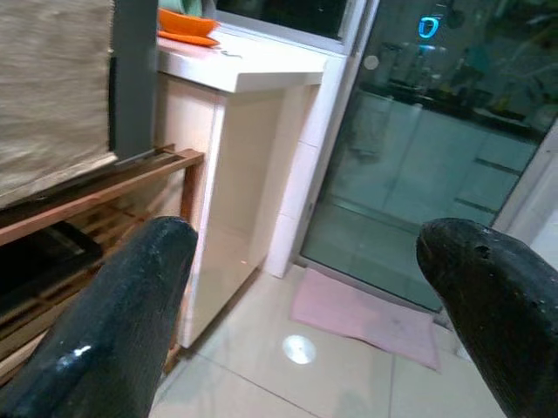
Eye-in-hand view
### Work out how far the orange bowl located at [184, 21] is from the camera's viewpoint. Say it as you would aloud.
Eighty-six centimetres

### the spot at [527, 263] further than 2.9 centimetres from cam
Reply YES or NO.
YES

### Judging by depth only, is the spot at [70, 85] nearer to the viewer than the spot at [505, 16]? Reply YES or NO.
YES

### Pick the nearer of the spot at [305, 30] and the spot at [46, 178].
The spot at [46, 178]

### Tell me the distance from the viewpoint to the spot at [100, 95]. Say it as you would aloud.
Forty-eight centimetres

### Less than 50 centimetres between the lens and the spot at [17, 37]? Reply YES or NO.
YES

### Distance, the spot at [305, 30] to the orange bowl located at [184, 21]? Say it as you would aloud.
Thirty-eight centimetres

